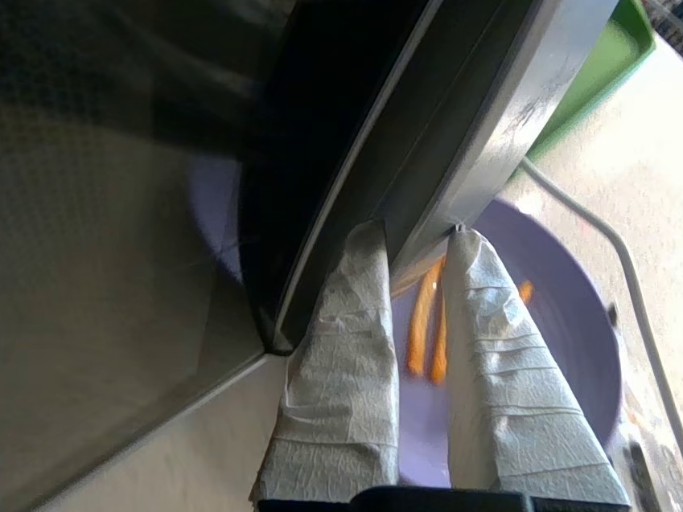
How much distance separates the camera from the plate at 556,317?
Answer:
0.326 meters.
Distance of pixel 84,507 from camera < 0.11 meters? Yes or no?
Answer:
No.
